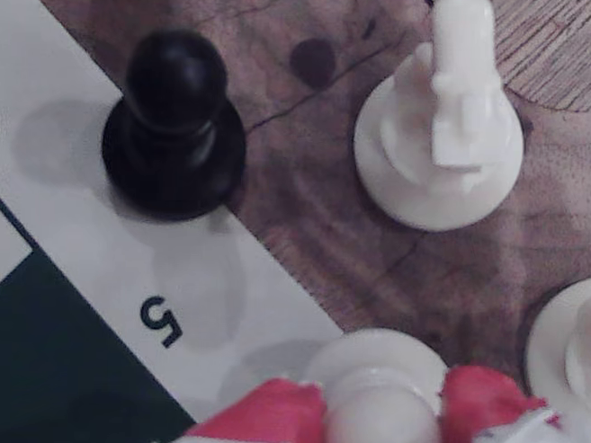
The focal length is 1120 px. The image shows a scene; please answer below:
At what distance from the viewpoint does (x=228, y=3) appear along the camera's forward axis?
149 mm

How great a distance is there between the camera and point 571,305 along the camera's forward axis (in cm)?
13.7

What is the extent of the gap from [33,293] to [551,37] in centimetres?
7.8

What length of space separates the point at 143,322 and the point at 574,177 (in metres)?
0.060

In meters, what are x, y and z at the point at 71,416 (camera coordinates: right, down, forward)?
(-0.029, 0.026, 0.141)

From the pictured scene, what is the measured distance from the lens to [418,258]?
143 millimetres

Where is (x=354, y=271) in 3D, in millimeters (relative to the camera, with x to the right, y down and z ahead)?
(8, 7, 144)

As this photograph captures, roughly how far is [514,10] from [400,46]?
0.66 inches

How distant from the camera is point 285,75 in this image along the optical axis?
14.8 centimetres

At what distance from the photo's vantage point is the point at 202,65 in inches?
4.65

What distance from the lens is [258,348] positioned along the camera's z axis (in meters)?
0.142

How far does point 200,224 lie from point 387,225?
0.024 meters

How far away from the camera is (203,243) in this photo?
0.144 m

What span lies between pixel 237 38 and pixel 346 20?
15mm

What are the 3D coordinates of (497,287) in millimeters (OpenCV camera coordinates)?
(26, 9, 143)

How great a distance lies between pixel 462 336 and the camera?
142 mm

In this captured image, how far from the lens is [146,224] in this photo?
144 millimetres
